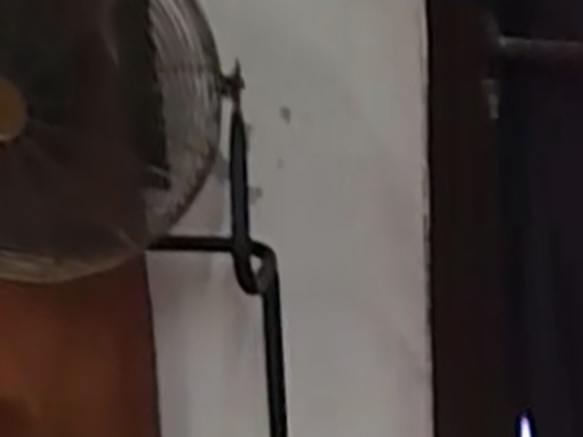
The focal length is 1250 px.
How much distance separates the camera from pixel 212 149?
4.880 ft

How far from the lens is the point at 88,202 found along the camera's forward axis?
1420 millimetres

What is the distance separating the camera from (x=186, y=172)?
157.3 cm

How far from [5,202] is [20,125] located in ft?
0.33

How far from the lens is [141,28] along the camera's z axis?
1.42 m

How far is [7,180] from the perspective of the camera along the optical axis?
142.8 cm

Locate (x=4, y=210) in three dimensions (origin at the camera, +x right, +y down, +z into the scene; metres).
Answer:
(-0.335, -0.009, 1.469)

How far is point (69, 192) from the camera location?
1.43 metres

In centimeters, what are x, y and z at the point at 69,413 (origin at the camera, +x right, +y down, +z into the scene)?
(-31.7, 28.0, 178.0)

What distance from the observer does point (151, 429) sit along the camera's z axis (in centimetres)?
175.0

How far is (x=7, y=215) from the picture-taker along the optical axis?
4.823ft

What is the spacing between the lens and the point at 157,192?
65.97 inches

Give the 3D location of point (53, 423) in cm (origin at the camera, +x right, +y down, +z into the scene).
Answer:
(-34.2, 29.5, 179.2)
